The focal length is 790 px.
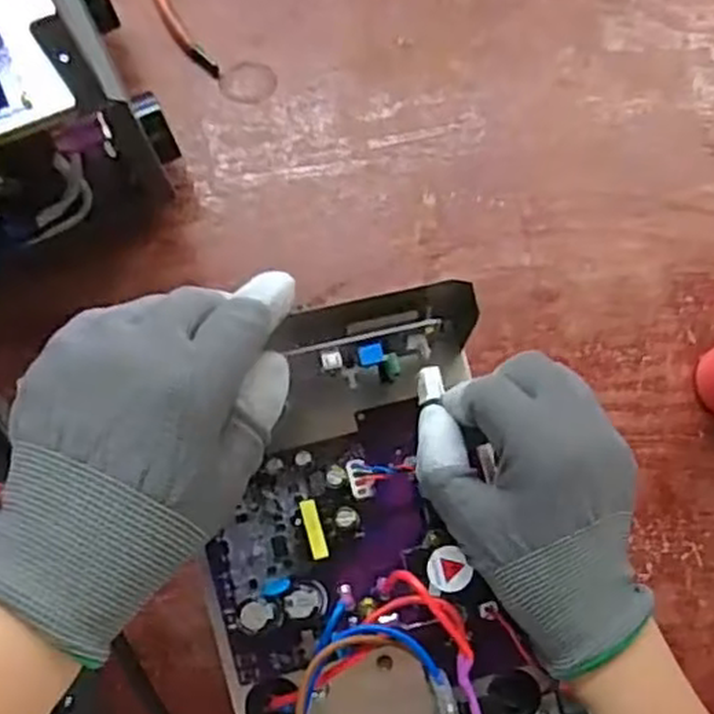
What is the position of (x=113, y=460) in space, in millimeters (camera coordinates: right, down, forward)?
(-80, 37, 273)

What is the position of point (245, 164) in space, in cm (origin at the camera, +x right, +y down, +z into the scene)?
(-6.9, -11.8, 56.8)

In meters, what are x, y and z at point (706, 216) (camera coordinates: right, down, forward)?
(0.242, -0.092, 0.555)

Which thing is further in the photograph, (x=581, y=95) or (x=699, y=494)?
(x=581, y=95)

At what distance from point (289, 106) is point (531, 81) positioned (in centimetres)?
16.5

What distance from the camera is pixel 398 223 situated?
55.5 centimetres

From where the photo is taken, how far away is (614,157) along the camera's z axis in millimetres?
570

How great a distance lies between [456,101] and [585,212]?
4.51 inches

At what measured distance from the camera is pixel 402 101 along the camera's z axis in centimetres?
57.9

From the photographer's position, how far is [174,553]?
0.280 meters

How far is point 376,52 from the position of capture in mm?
587

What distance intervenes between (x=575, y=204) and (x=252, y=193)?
216 millimetres

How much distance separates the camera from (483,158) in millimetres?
567

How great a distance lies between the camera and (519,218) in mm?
557

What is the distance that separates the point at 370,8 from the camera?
595 millimetres

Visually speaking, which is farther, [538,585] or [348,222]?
[348,222]

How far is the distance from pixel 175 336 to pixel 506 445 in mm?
131

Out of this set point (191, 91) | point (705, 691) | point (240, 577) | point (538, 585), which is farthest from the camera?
point (191, 91)

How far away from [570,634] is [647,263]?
0.322 metres

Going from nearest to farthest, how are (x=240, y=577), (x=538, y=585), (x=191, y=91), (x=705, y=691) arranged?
(x=538, y=585) → (x=240, y=577) → (x=705, y=691) → (x=191, y=91)

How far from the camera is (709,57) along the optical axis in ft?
1.920

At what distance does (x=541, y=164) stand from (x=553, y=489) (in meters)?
0.321

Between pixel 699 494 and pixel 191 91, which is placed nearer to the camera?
pixel 699 494
